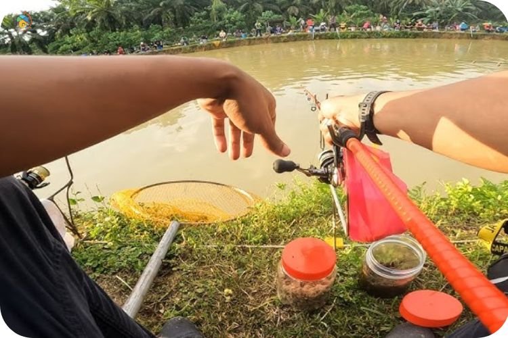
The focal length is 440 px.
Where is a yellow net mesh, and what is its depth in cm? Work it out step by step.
Pixel: (183, 203)
Opposite edges: (112, 203), (255, 201)
Size in pixels = √((255 - 112)² + (203 - 201)²) = 143 px
Physical size ≈ 41.4 cm
Depth = focal length × physical size / size in pixels = 440 × 41.4 / 143 = 127.4 cm
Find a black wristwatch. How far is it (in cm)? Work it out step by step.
Pixel: (368, 117)
Opposite edges: (369, 92), (370, 141)
Size in pixels = √((370 - 369)² + (141 - 92)²) = 49 px
Physical size ≈ 6.8 cm
Depth = focal length × physical size / size in pixels = 440 × 6.8 / 49 = 61.1 cm
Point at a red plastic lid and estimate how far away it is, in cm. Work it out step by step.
Pixel: (430, 308)
Opposite edges: (399, 307), (461, 311)
Size in pixels = √((461 - 399)² + (311 - 307)²) = 62 px
Physical size ≈ 10.4 cm
Depth = focal length × physical size / size in pixels = 440 × 10.4 / 62 = 73.8 cm
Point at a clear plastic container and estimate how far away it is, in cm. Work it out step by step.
Pixel: (306, 274)
Opposite edges: (298, 308), (314, 238)
Size in pixels = √((314 - 298)² + (308 - 238)²) = 72 px
Physical size ≈ 12.5 cm
Depth = focal length × physical size / size in pixels = 440 × 12.5 / 72 = 76.4 cm
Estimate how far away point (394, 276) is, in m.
0.78
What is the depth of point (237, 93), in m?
0.40
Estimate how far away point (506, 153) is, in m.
0.46
